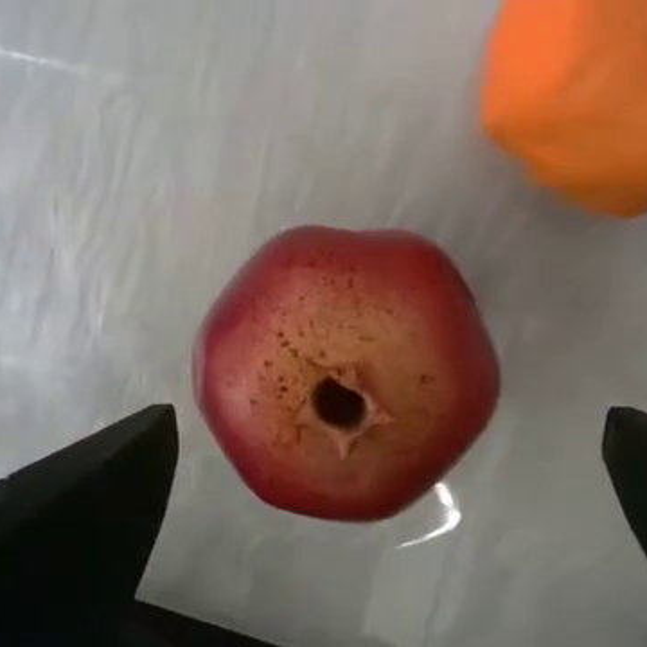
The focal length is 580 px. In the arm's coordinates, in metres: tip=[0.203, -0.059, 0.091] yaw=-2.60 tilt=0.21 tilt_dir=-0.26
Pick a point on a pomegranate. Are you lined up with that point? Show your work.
Pomegranate: at (345, 371)
Spot straight below the gripper: (397, 412)
Gap right in the image: about -0.011 m
Gap up in the image: about 0.009 m
Image right, in the arm's axes = (cos(yaw), sin(yaw)) = (cos(-2.60), sin(-2.60)) = (-0.857, -0.516)
Image up, in the arm's axes = (-sin(yaw), cos(yaw)) = (0.516, -0.857)
Move = gap right * image right + gap up * image up = -0.011 * (-0.857, -0.516) + 0.009 * (0.516, -0.857) = (0.014, -0.002) m
New position = tip + move = (0.203, -0.059) + (0.014, -0.002) = (0.217, -0.061) m
Distance to move = sqrt(0.014^2 + (-0.002)^2) = 0.014 m
Lined up (within 0.02 m)? 0.014 < 0.02, so yes
